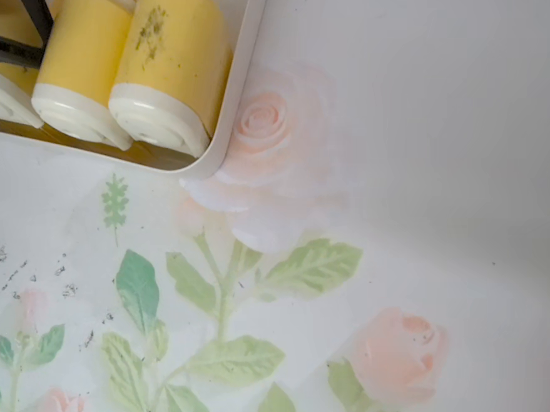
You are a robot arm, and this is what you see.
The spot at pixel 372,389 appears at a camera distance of 23.4 cm.
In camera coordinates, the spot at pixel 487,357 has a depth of 22.9 cm.
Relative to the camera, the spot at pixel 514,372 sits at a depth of 22.6 cm.
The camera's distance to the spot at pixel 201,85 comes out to 21.4 cm.
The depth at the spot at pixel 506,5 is 26.3 cm.
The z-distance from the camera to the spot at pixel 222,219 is 26.5 cm.
